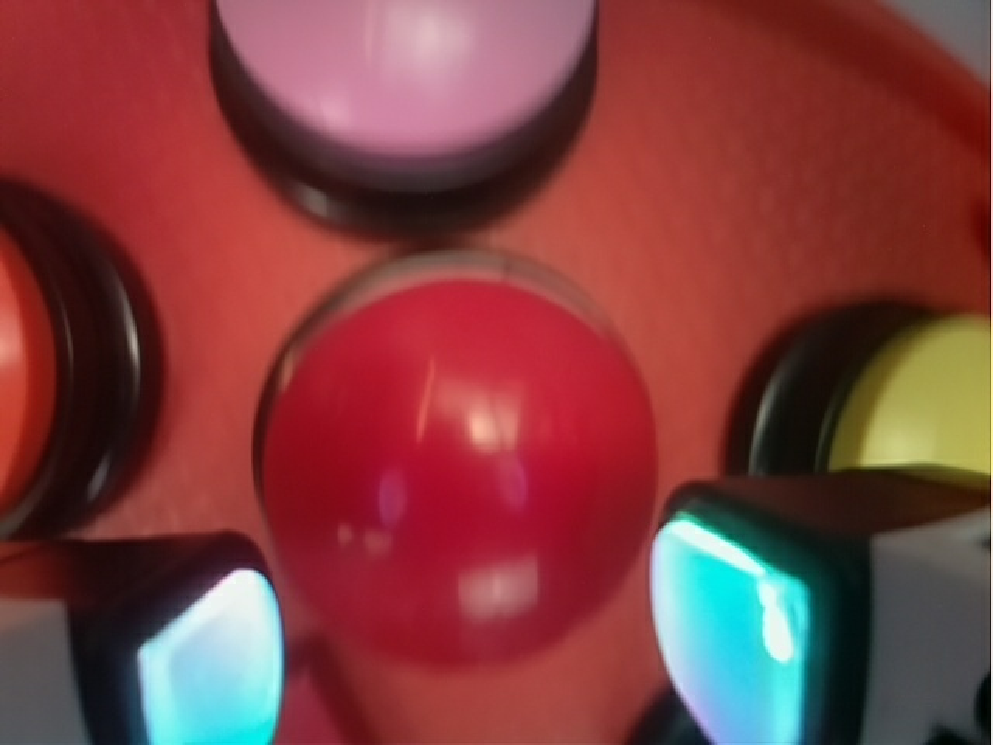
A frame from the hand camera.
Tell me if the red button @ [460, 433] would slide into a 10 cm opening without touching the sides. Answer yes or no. yes
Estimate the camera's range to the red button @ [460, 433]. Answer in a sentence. The red button @ [460, 433] lies at roughly 8.4 cm from the camera.
